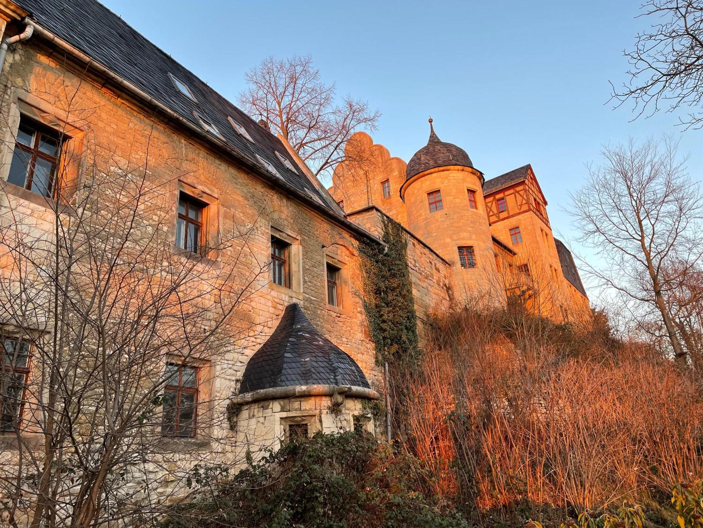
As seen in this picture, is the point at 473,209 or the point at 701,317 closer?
the point at 701,317

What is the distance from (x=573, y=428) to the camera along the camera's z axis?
6664 millimetres

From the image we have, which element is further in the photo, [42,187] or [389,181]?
[389,181]

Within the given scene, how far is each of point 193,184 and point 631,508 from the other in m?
7.72

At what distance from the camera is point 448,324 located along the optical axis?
47.1 feet

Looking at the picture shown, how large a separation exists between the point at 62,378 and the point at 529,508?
5.75 meters

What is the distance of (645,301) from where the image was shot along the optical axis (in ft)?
46.9

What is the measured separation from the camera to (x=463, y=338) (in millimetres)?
12211

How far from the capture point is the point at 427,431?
758cm

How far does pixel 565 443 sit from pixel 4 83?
8.63 m

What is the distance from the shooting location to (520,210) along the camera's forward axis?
1032 inches

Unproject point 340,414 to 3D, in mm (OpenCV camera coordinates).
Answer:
(-173, 2264, 7102)

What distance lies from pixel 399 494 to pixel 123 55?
28.5 ft

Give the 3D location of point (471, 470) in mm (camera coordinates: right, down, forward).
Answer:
(1749, 3007, 6871)

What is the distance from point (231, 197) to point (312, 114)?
40.4ft

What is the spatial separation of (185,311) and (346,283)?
5.47 m

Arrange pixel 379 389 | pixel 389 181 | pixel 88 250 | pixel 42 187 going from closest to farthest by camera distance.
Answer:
1. pixel 88 250
2. pixel 42 187
3. pixel 379 389
4. pixel 389 181

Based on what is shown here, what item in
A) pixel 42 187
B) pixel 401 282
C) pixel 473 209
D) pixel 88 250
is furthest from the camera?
pixel 473 209

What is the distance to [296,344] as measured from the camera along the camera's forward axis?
25.7 ft

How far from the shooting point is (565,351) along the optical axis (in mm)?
11203

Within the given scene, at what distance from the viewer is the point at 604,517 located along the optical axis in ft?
16.2

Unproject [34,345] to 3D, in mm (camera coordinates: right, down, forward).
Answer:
(-2002, 514, 2971)
